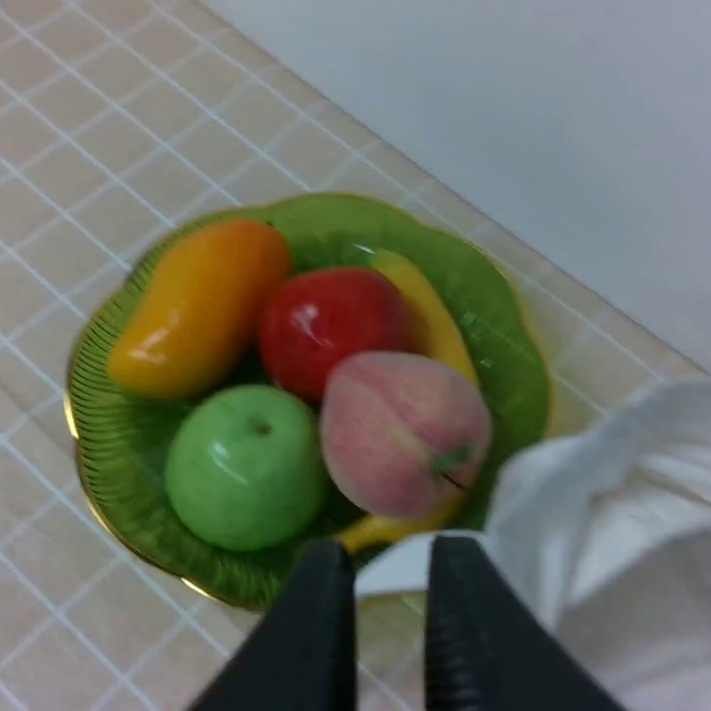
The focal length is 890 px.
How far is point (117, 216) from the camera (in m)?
0.572
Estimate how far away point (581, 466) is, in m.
0.376
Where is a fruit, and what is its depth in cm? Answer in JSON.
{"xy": [189, 332], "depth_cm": 46.8}
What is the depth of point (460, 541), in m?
0.112
